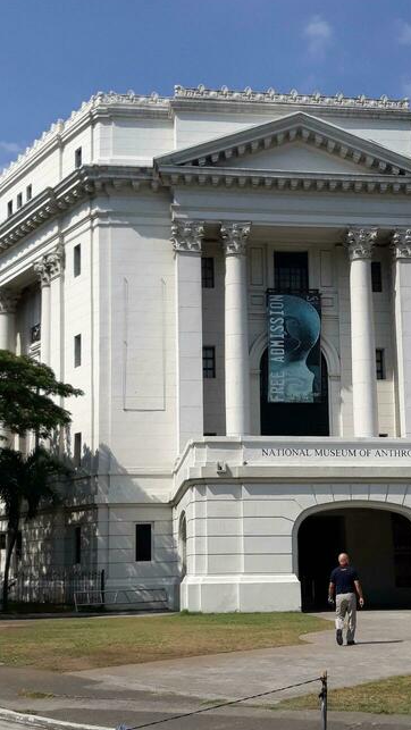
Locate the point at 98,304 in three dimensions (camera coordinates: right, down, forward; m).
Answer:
(-4.91, -2.75, 47.84)

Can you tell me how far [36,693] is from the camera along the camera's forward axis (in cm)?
1579

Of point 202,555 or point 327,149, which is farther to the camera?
point 327,149

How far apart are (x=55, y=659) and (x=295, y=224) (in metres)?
31.0

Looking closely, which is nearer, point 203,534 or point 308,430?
point 203,534

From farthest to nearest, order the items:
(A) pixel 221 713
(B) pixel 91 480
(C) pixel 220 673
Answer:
1. (B) pixel 91 480
2. (C) pixel 220 673
3. (A) pixel 221 713

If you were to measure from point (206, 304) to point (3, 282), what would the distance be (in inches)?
589

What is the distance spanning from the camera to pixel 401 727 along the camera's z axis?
1197cm

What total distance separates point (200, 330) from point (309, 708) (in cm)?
3365

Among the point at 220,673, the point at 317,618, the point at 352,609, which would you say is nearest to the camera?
the point at 220,673

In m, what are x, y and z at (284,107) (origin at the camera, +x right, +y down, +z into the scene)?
(3.77, -12.27, 49.86)

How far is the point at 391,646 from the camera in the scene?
70.2ft

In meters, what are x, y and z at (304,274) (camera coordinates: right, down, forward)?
(4.87, -4.44, 50.79)

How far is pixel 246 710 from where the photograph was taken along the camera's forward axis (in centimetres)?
1351

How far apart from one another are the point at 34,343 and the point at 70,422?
10574mm

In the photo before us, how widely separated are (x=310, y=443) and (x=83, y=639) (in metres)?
13.8

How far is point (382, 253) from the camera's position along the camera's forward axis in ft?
165

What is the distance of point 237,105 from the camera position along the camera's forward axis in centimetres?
4943

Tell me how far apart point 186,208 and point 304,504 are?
1743 centimetres

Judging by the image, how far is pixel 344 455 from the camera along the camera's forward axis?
36.5 m

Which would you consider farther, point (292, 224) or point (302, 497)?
point (292, 224)

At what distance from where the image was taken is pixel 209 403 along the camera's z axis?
4799 centimetres

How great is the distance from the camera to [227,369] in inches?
1828
